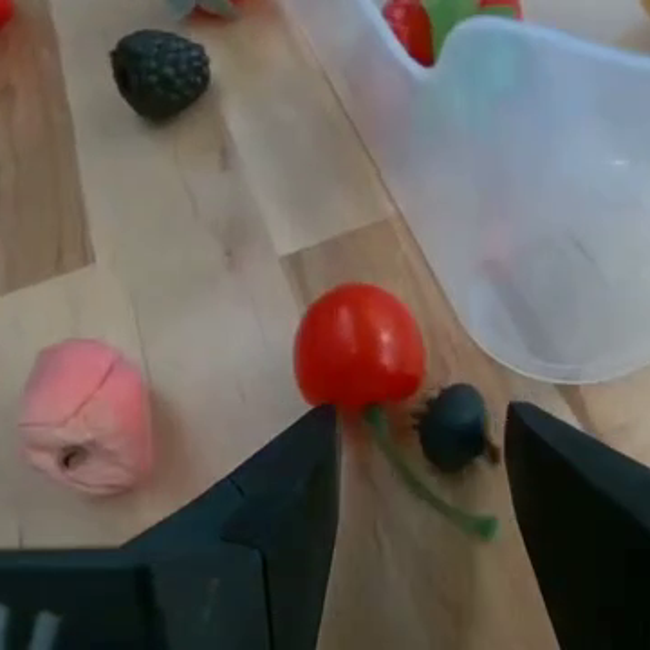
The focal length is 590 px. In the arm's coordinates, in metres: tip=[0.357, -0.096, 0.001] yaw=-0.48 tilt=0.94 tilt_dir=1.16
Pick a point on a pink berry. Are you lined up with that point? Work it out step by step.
Pink berry: pixel (85, 416)
Going straight down, the gripper lands at: (430, 436)
Gap right in the picture ≈ -0.060 m
Gap up in the picture ≈ -0.001 m
Picture right, in the arm's axes = (cos(yaw), sin(yaw)) = (cos(-0.48), sin(-0.48)) = (0.887, -0.462)
Picture up, in the arm's axes = (-sin(yaw), cos(yaw)) = (0.462, 0.887)
Move = gap right * picture right + gap up * picture up = -0.060 * (0.887, -0.462) + (-0.001) * (0.462, 0.887) = (-0.054, 0.027) m
Goal = tip + move = (0.357, -0.096) + (-0.054, 0.027) = (0.303, -0.069) m
Distance to move = sqrt((-0.054)^2 + 0.027^2) = 0.060 m
Lined up (within 0.02 m)? 0.060 >= 0.02, so no
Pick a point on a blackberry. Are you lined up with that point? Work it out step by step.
Blackberry: pixel (161, 78)
Going straight down, the gripper lands at: (430, 436)
Gap right in the picture ≈ -0.071 m
Gap up in the picture ≈ 0.103 m
Picture right, in the arm's axes = (cos(yaw), sin(yaw)) = (cos(-0.48), sin(-0.48)) = (0.887, -0.462)
Picture up, in the arm's axes = (-sin(yaw), cos(yaw)) = (0.462, 0.887)
Move = gap right * picture right + gap up * picture up = -0.071 * (0.887, -0.462) + 0.103 * (0.462, 0.887) = (-0.015, 0.124) m
Goal = tip + move = (0.357, -0.096) + (-0.015, 0.124) = (0.342, 0.028) m
Distance to move = sqrt((-0.015)^2 + 0.124^2) = 0.125 m
Lined up (within 0.02 m)? 0.125 >= 0.02, so no
